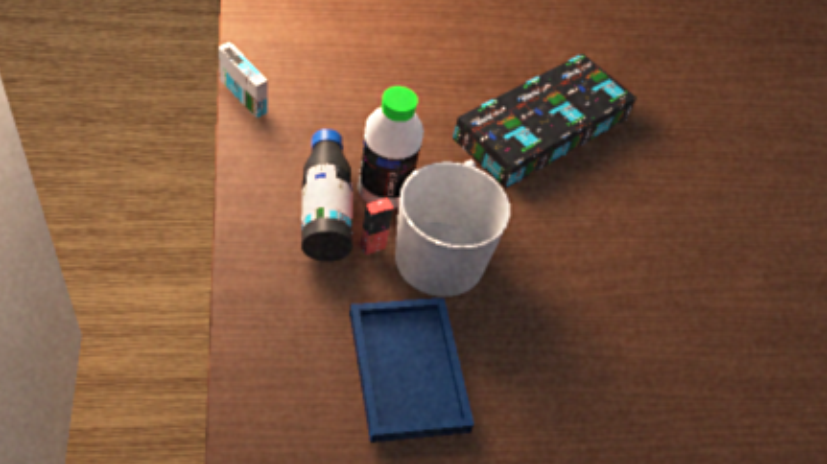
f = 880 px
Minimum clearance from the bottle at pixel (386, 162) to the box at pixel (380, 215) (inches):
1.5
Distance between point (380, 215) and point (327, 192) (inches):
2.2
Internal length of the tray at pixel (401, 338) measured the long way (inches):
4.3
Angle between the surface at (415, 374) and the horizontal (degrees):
0
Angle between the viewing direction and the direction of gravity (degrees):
39
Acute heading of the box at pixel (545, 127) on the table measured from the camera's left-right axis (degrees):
40
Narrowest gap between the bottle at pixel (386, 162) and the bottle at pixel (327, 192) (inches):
0.3
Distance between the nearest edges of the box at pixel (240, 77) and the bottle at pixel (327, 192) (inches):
2.8
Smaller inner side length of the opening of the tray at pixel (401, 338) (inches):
2.7
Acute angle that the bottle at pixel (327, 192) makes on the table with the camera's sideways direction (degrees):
87
